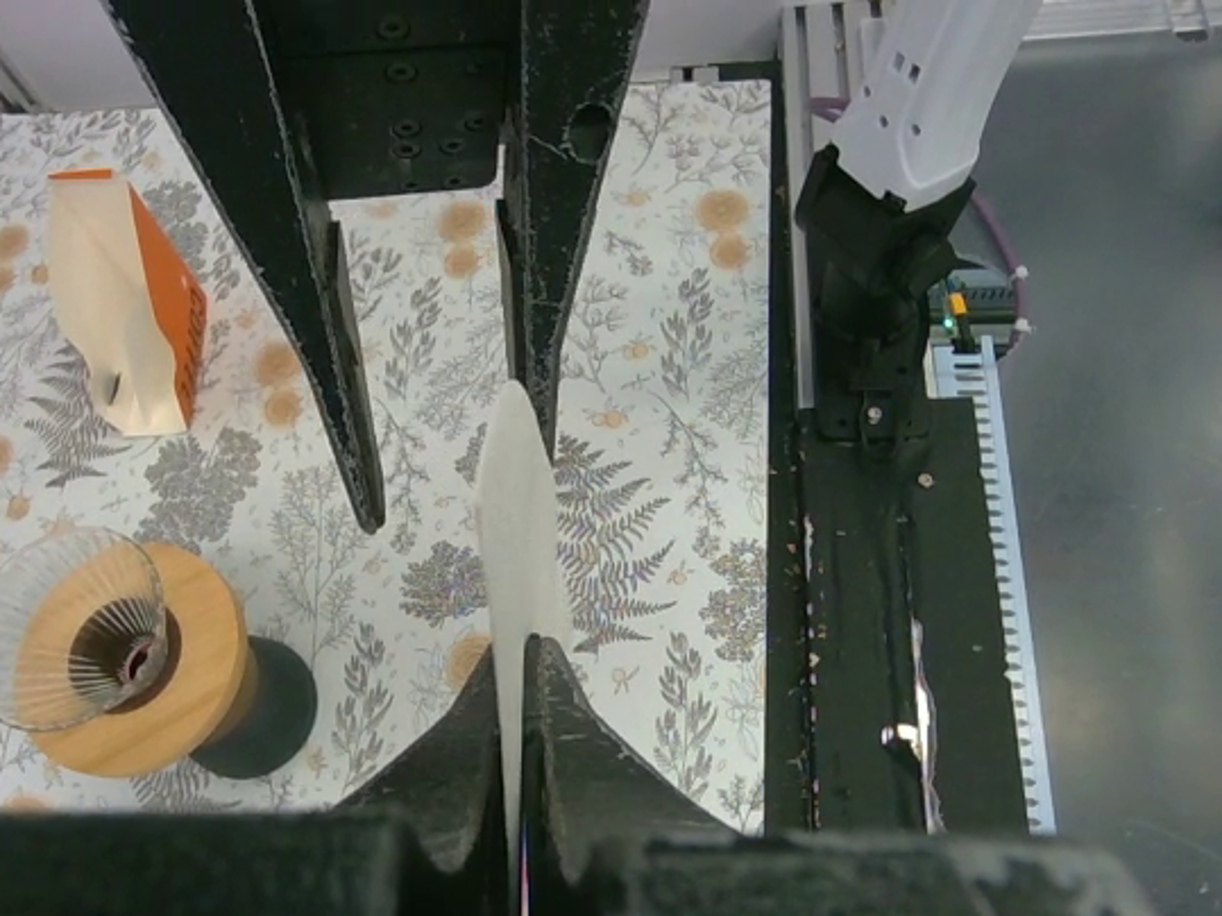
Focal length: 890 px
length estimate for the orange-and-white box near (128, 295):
179 mm.
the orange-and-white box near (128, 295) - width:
114 mm.
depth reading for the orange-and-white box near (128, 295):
593 mm.
